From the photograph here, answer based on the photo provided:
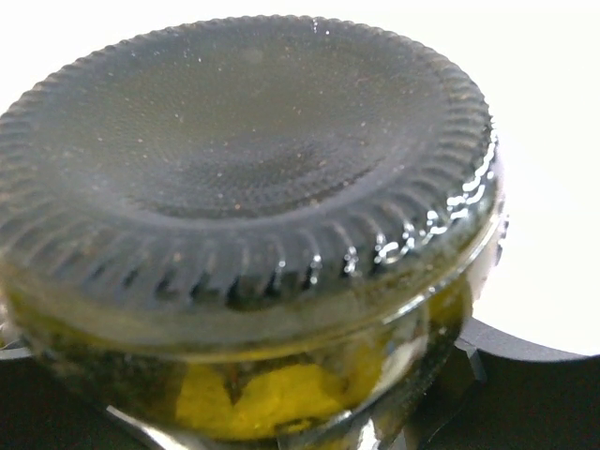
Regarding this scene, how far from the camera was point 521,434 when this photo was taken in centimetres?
5.5

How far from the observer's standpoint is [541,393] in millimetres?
50

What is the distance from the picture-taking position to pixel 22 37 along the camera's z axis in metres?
0.398

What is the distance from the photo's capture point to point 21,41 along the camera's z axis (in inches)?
15.81

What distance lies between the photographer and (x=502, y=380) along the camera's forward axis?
0.180ft

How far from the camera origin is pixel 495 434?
62mm

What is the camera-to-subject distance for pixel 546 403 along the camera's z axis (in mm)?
50

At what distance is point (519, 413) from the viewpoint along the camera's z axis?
0.056m
